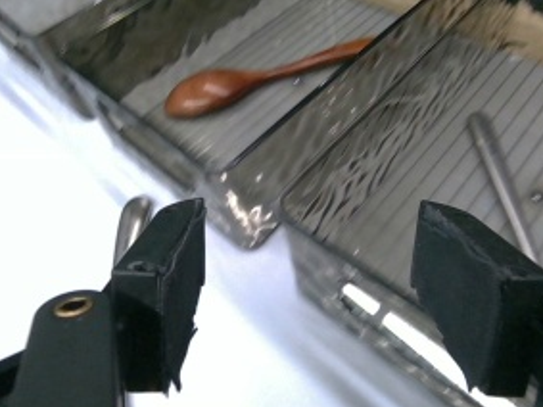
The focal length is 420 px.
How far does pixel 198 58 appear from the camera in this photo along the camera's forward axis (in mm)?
346

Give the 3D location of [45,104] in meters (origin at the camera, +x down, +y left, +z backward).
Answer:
(-0.083, 0.189, -0.344)

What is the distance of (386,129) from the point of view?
8.52 inches

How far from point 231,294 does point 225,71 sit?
0.169m

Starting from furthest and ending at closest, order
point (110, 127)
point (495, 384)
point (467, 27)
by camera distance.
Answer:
point (110, 127) > point (467, 27) > point (495, 384)

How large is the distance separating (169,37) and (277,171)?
18.6 cm

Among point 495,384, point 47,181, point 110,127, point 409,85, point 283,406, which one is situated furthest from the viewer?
point 47,181

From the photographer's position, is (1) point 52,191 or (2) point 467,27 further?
(1) point 52,191

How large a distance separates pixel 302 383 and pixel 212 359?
0.151ft

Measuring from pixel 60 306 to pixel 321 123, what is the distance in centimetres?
17.3

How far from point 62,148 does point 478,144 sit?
29.1 cm

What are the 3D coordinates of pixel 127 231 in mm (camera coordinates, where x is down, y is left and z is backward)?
(17, 87, -252)

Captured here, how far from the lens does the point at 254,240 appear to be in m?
0.234

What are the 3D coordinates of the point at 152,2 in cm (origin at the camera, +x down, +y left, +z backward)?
(-14.7, 8.7, -30.2)

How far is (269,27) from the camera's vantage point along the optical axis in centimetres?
36.0

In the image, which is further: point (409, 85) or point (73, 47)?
point (73, 47)

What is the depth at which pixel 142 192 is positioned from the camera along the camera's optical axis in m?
0.275

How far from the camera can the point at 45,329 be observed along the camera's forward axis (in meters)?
0.061

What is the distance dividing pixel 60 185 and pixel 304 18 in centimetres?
24.2

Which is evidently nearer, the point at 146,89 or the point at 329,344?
the point at 329,344

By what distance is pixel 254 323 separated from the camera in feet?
0.707

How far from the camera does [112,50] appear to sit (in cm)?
30.0

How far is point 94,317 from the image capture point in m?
0.063
